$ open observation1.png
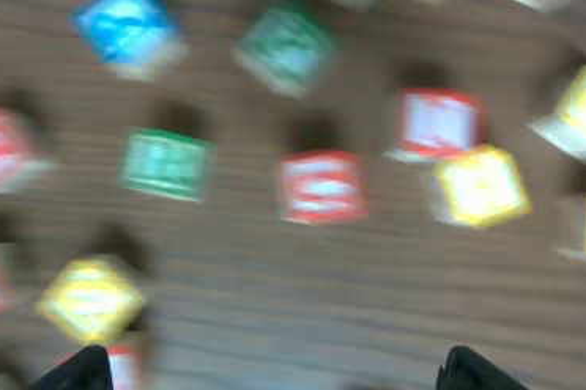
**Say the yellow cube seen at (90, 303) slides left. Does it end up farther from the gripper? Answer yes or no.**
Yes

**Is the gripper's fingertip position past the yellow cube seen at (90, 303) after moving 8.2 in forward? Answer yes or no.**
Yes

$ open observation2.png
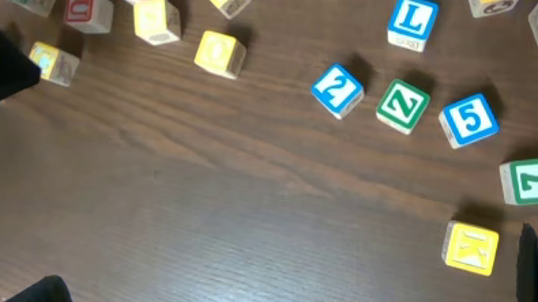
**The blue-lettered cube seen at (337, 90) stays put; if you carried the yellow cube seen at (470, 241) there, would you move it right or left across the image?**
Left

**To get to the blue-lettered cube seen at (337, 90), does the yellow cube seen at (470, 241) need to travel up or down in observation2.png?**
Up

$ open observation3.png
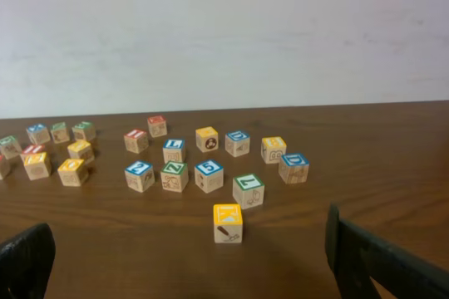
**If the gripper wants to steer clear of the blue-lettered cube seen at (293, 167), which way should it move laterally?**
Left

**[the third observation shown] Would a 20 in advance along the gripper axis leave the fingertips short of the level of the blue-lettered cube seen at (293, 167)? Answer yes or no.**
No

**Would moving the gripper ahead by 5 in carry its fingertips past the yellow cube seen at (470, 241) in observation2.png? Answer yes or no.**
No

